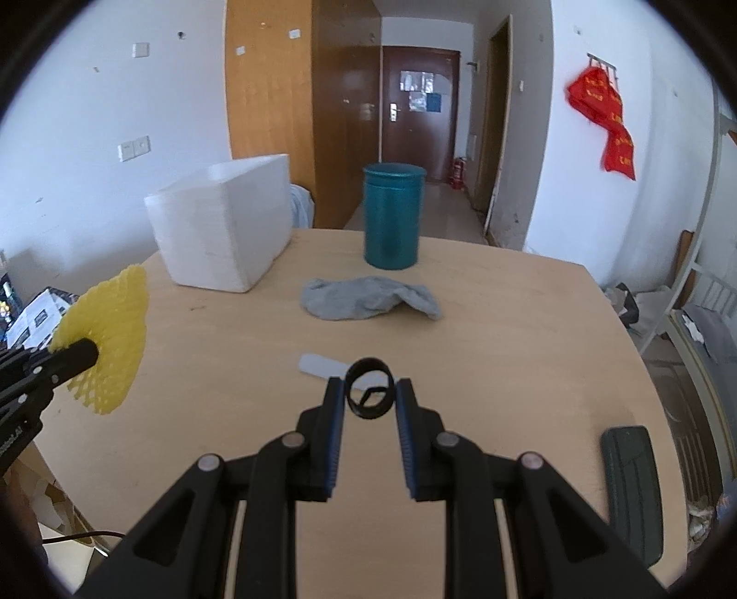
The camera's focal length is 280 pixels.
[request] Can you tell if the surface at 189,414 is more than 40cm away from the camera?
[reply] no
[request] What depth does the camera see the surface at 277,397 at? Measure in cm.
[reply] 24.4cm
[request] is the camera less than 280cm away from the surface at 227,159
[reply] yes
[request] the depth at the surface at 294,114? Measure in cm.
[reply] 126.4cm
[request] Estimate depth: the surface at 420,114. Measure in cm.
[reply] 304.3cm
